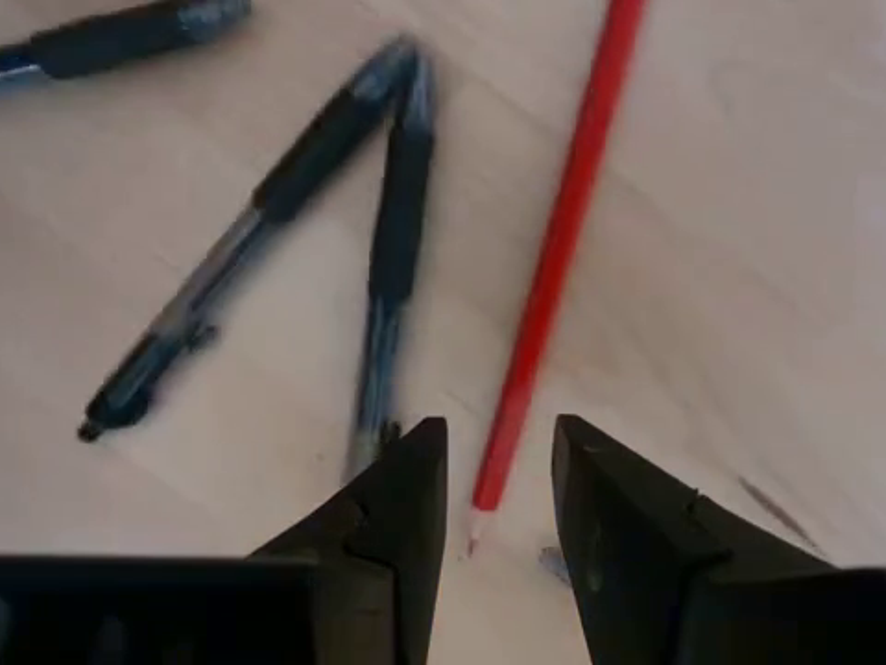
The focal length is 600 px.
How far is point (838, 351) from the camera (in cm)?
13.7
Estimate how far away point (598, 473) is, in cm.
8.0
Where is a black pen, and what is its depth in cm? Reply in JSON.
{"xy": [412, 132], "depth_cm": 13.9}
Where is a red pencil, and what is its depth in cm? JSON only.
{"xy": [597, 119], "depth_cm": 13.5}
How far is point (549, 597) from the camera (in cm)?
16.4
